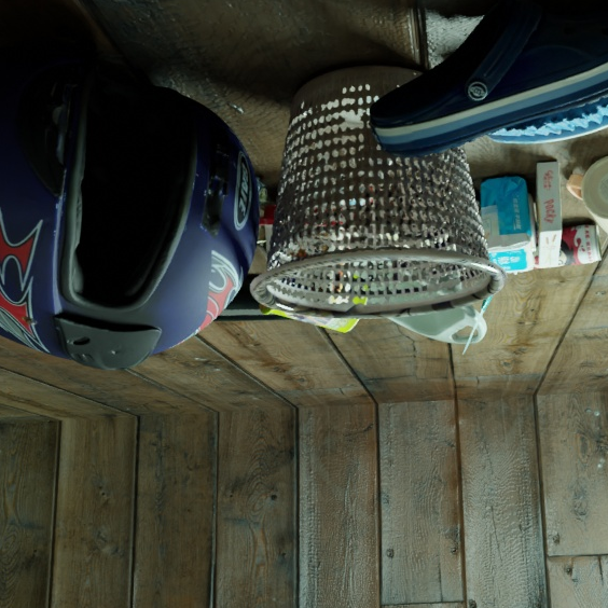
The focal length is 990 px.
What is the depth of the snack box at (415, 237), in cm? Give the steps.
Opposite edges: (361, 232), (485, 241)
Real size ≈ 15.5 cm
Size in pixels = √((485 - 361)² + (241 - 232)²) = 124 px
Distance from the camera = focal length × real size / size in pixels = 990 × 15.5 / 124 = 123.8 cm
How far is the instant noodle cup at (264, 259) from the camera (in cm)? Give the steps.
Opposite edges: (266, 204), (349, 322)
Real size ≈ 17.3 cm
Size in pixels = √((349 - 266)² + (322 - 204)²) = 144 px
Distance from the camera = focal length × real size / size in pixels = 990 × 17.3 / 144 = 118.9 cm
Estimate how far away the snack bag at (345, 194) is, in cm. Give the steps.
Opposite edges: (295, 196), (382, 192)
Real size ≈ 10.1 cm
Size in pixels = √((382 - 295)² + (196 - 192)²) = 87 px
Distance from the camera = focal length × real size / size in pixels = 990 × 10.1 / 87 = 114.9 cm
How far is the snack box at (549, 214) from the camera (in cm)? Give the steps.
Opposite edges: (549, 161), (549, 268)
Real size ≈ 12.8 cm
Size in pixels = 268 - 161 = 107 px
Distance from the camera = focal length × real size / size in pixels = 990 × 12.8 / 107 = 118.4 cm
